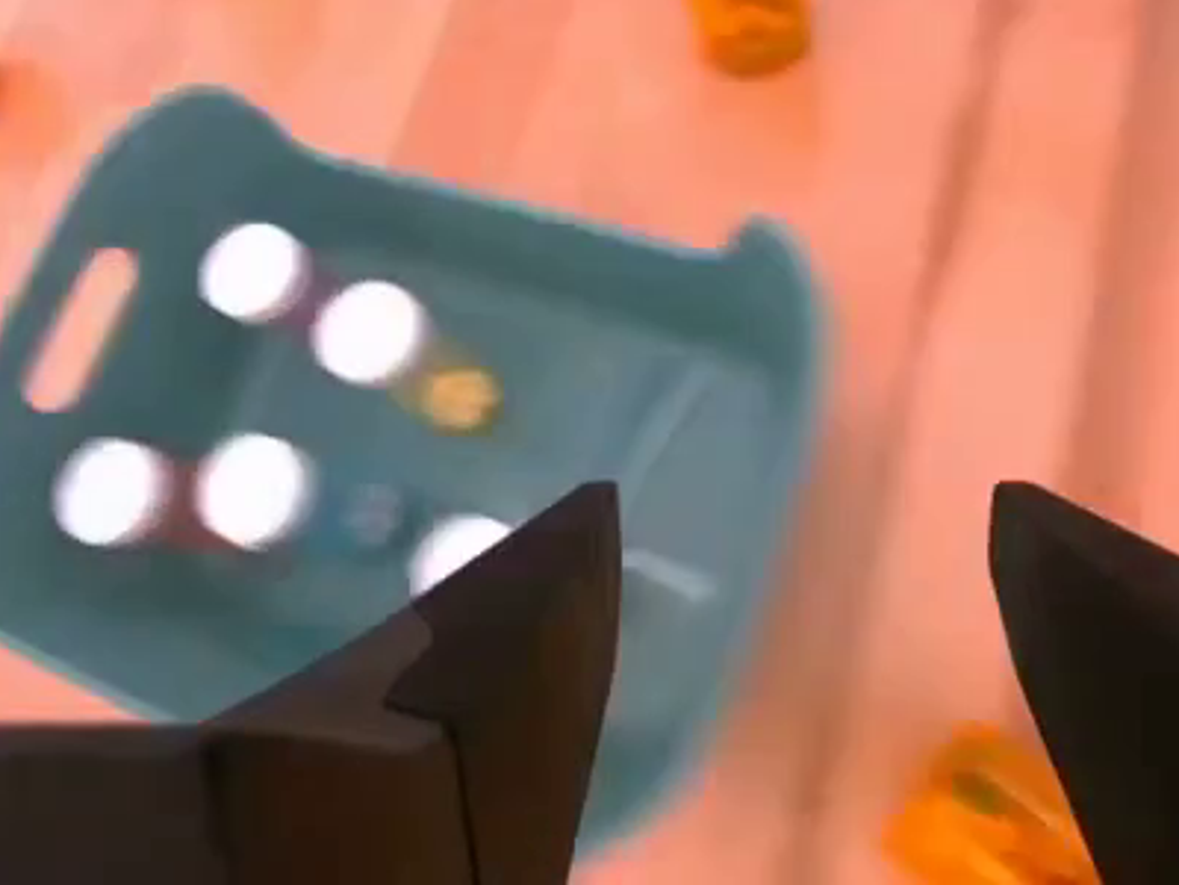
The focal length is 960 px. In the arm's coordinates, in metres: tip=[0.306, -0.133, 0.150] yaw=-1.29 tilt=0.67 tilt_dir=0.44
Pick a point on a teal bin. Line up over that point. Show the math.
Teal bin: pixel (646, 340)
Spot straight below the gripper: (840, 610)
Offset right in the image ≈ -0.056 m
Offset up in the image ≈ 0.081 m
Image right, in the arm's axes = (cos(yaw), sin(yaw)) = (cos(-1.29), sin(-1.29)) = (0.277, -0.961)
Image up, in the arm's axes = (-sin(yaw), cos(yaw)) = (0.961, 0.277)
Move = offset right × image right + offset up × image up = -0.056 × (0.277, -0.961) + 0.081 × (0.961, 0.277) = (0.062, 0.076) m
New position = tip + move = (0.306, -0.133) + (0.062, 0.076) = (0.368, -0.057) m
Distance to move = √(0.062² + 0.076²) = 0.098 m
Lined up before moving (within 0.02 m)? 0.098 ≥ 0.02, so no
